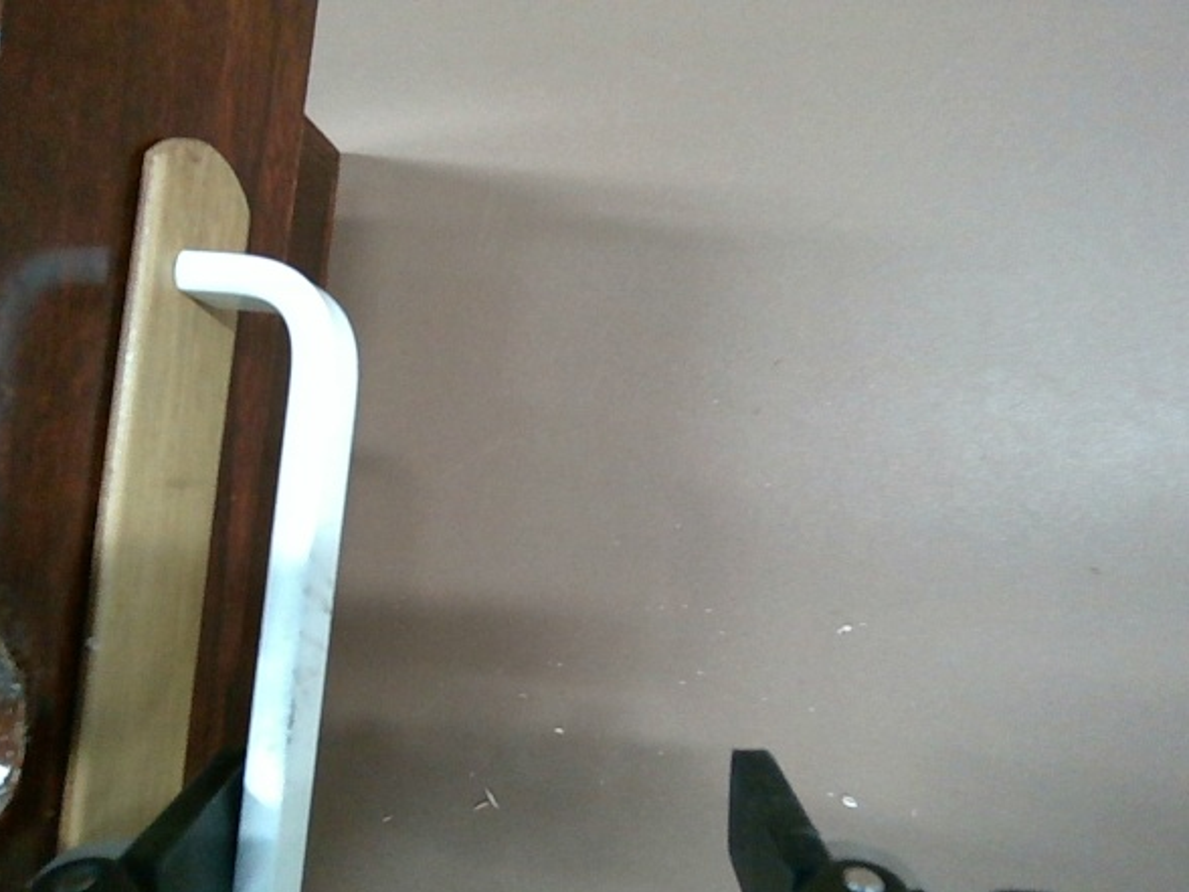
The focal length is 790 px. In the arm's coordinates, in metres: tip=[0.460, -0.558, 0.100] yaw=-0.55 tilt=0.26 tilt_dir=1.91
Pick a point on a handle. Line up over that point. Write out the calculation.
Handle: pixel (225, 282)
Going straight down, the gripper lands at: (583, 695)
Error right in the picture ≈ -0.037 m
Error up in the picture ≈ 0.098 m
Picture right, in the arm's axes = (cos(yaw), sin(yaw)) = (cos(-0.55), sin(-0.55)) = (0.853, -0.523)
Picture up, in the arm's axes = (-sin(yaw), cos(yaw)) = (0.523, 0.853)
Move = error right × picture right + error up × picture up = -0.037 × (0.853, -0.523) + 0.098 × (0.523, 0.853) = (0.020, 0.103) m
New position = tip + move = (0.460, -0.558) + (0.020, 0.103) = (0.480, -0.455) m
Length of the move = √(0.020² + 0.103²) = 0.105 m
Lined up already (within 0.02 m)? 0.105 ≥ 0.02, so no
